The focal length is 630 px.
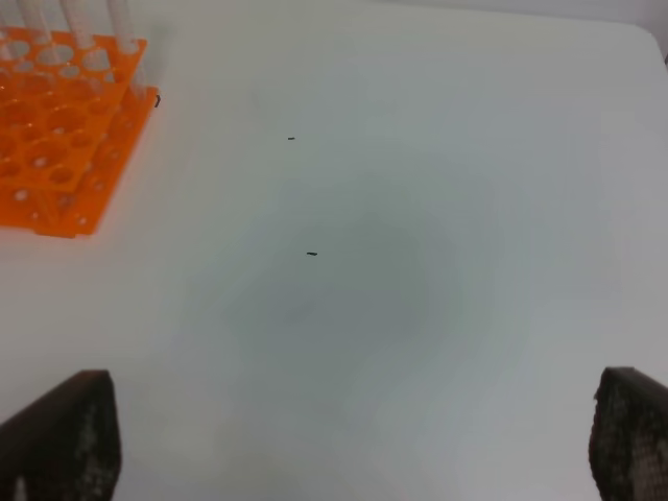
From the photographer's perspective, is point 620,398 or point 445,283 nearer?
point 620,398

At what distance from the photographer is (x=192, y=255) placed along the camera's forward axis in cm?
46.1

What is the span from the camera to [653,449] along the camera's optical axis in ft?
0.33

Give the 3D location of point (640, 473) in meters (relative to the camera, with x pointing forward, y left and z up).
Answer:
(0.105, -0.051, -0.036)

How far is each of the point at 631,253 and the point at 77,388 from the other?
0.45m

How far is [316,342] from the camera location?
417 mm

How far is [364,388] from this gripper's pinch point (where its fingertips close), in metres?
0.28

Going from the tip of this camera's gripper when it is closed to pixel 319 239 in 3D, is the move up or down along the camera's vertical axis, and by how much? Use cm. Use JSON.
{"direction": "up", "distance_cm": 4.2}

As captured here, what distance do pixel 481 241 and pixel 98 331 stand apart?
0.28m

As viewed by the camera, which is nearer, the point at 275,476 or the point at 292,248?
the point at 275,476

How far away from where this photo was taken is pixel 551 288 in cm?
44.8

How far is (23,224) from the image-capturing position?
46.4cm

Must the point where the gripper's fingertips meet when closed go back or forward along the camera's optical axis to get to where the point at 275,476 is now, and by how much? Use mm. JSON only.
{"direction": "forward", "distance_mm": 242}

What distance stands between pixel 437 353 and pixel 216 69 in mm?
359

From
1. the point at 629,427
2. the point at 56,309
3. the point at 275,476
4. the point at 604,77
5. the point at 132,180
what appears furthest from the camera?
the point at 604,77

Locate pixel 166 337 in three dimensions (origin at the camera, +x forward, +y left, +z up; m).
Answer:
(0.417, 0.109, -0.055)

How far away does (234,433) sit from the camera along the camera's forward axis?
1.235 feet

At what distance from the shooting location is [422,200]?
500 mm

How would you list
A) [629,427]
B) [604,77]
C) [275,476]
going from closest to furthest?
[629,427] < [275,476] < [604,77]

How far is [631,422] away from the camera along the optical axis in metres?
0.11

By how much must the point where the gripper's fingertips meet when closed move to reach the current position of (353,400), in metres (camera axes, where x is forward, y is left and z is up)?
(0.272, -0.009, -0.060)

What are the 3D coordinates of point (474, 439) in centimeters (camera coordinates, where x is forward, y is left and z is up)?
(37.7, -8.5, -11.0)

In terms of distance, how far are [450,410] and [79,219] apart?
297mm

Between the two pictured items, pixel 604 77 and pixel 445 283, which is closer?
pixel 445 283

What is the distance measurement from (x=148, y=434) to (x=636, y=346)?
316mm

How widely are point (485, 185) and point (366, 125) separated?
4.69 inches

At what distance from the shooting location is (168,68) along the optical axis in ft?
1.99
